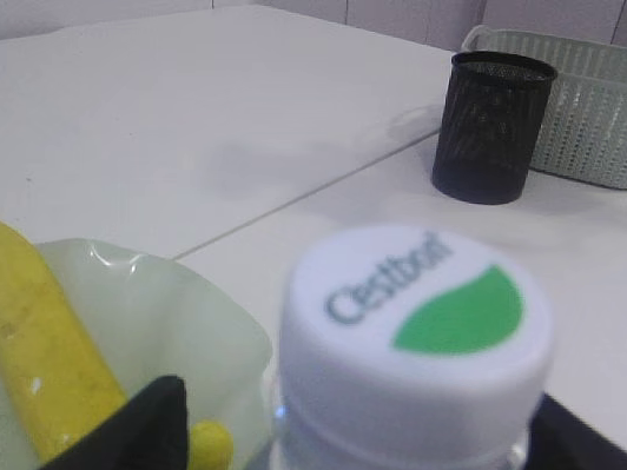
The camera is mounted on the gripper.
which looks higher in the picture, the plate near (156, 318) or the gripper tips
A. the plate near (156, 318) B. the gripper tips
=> A.
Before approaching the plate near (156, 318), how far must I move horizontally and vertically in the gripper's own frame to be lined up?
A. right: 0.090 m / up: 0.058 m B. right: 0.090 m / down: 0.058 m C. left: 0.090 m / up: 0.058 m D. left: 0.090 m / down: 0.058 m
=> D.
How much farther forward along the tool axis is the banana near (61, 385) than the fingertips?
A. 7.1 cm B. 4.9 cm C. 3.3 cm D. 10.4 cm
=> D.
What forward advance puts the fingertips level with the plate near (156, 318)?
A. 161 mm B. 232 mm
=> A.
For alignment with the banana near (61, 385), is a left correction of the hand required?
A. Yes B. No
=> A.
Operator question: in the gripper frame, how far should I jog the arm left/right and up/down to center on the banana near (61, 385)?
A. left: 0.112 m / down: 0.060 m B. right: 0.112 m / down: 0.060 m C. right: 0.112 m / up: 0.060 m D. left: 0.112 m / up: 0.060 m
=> A.
